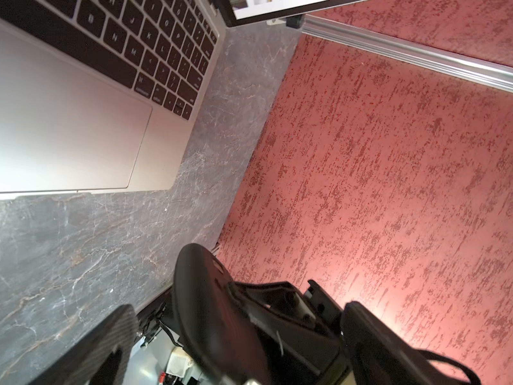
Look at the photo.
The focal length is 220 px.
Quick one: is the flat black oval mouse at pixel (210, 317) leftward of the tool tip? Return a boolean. True
